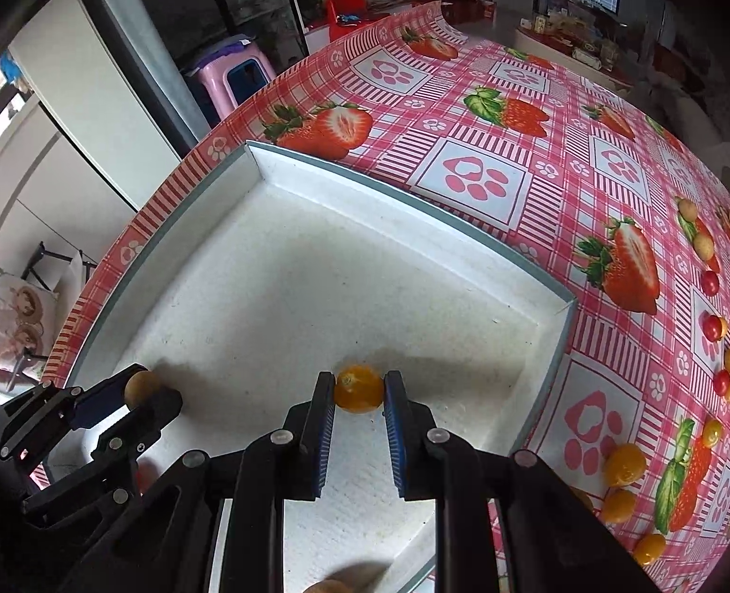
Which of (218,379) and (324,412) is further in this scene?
(218,379)

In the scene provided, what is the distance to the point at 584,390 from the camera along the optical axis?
117mm

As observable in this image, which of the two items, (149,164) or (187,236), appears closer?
(187,236)

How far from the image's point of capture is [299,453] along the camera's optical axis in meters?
0.069

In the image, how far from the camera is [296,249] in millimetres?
161

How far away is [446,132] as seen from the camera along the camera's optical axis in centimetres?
20.2

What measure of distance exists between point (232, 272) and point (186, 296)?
0.115ft

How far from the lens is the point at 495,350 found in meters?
0.130

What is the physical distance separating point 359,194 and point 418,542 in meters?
0.174

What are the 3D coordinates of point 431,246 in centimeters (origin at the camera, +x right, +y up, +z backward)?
(3.4, 2.5, -14.3)

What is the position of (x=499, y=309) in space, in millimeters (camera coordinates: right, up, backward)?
(68, -6, -136)

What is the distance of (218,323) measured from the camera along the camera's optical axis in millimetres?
147

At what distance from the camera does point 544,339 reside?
118mm

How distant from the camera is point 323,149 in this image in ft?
0.667

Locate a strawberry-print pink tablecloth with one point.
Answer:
(507, 140)

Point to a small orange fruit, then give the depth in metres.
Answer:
[359, 388], 0.110 metres

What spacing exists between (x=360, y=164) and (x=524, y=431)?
18.9cm

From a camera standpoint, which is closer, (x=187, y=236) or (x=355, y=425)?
(x=355, y=425)

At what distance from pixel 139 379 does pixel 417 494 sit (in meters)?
0.141
